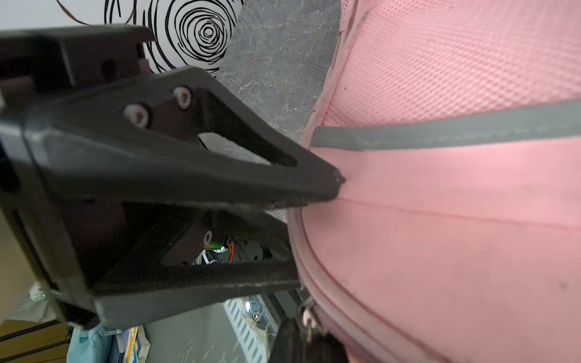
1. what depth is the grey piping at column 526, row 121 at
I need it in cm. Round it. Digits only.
6
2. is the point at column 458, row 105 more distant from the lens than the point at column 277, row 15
No.
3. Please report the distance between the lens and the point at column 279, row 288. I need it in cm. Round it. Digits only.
10
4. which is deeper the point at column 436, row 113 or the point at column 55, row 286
point at column 55, row 286
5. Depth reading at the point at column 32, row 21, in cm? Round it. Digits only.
45
